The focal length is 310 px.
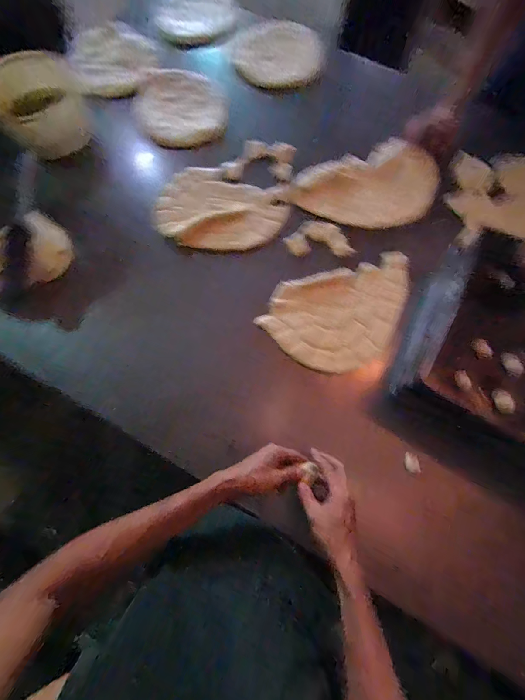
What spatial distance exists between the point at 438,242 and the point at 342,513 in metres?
0.642

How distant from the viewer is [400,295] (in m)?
0.697

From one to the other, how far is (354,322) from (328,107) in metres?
0.835

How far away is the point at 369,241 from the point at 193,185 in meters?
0.468

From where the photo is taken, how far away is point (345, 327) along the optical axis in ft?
2.207

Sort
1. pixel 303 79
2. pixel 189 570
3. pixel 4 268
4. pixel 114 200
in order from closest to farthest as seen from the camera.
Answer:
pixel 189 570 < pixel 4 268 < pixel 114 200 < pixel 303 79

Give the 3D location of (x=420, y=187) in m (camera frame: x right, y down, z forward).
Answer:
(0.393, -0.405, 0.779)

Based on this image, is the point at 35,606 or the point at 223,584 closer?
the point at 35,606

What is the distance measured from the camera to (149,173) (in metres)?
0.924

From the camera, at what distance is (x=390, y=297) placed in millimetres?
696

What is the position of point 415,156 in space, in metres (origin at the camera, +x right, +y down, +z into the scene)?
(0.397, -0.501, 0.813)

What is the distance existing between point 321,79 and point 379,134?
25.6 centimetres

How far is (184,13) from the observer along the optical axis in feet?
3.203

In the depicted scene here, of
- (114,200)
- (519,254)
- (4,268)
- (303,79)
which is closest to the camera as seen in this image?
(519,254)

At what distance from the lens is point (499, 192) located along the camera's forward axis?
759mm

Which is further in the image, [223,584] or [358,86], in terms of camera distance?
[358,86]

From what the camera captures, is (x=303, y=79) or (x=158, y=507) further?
(x=303, y=79)

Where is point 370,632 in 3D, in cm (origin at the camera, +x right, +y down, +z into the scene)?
(13.0, 34.2, 37.9)

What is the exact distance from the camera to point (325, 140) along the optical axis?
1089 millimetres

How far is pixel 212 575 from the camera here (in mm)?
394

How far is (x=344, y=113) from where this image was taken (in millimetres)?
1039

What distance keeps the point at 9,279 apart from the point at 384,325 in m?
0.828

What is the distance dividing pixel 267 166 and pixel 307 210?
0.185 metres
